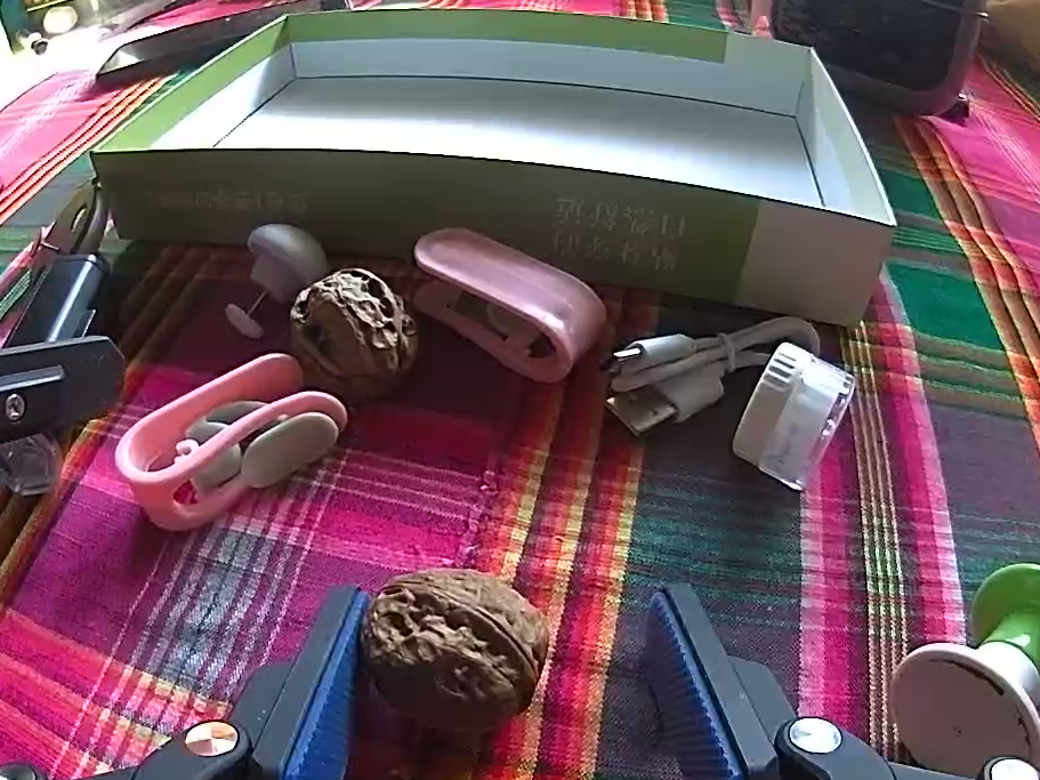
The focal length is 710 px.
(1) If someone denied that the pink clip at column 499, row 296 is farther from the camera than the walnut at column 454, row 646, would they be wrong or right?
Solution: Wrong.
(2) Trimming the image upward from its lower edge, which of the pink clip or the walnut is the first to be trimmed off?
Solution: The walnut.
